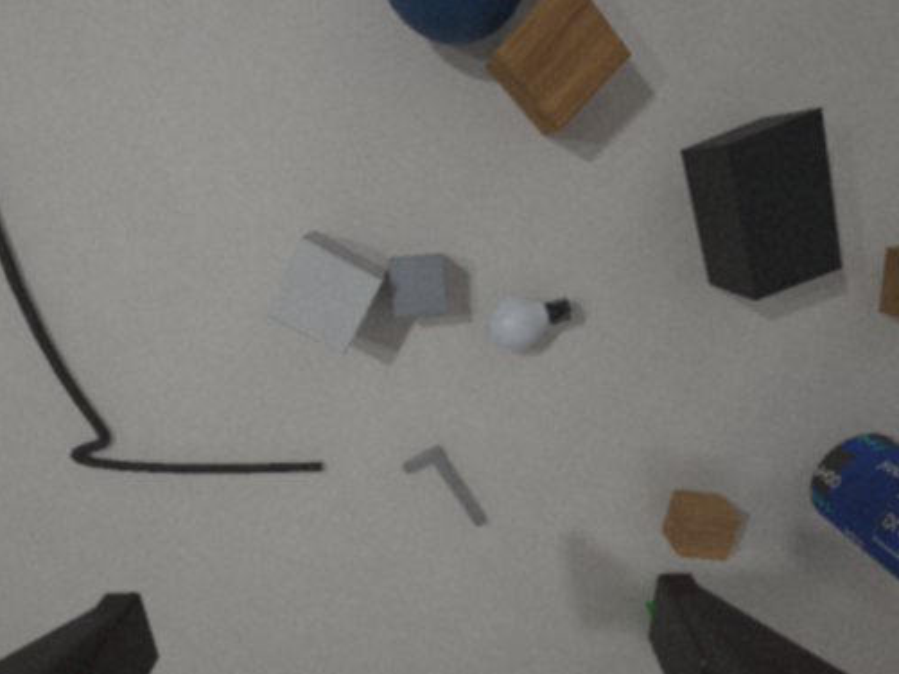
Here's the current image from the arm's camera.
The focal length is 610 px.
sideways move to the block near x=700, y=526 (centimetres; positive means right): +16.3
the hex key along-axis distance ahead of gripper (centimetres): 23.1
tip-to-bulb offset (centimetres; use signs: + is right and down and forward): [+5.1, -0.1, +21.7]
